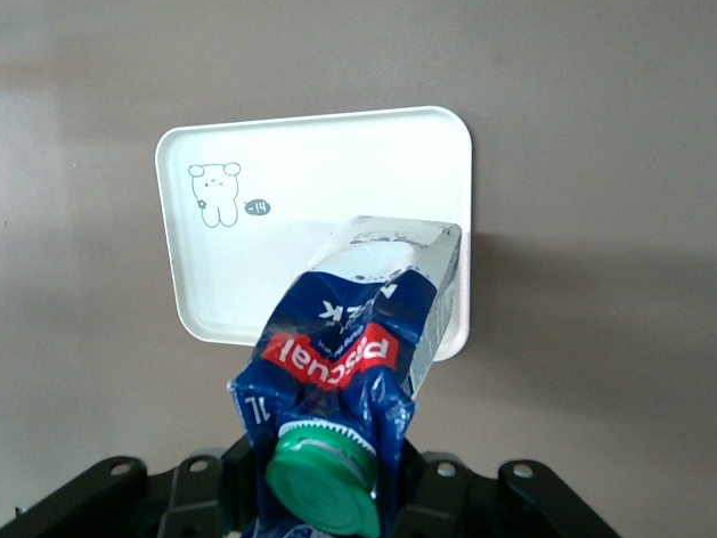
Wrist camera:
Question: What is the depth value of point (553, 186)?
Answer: roughly 347 millimeters

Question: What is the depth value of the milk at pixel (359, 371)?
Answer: roughly 137 millimeters

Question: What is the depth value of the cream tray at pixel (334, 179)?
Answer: roughly 398 millimeters

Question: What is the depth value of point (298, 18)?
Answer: roughly 377 millimeters

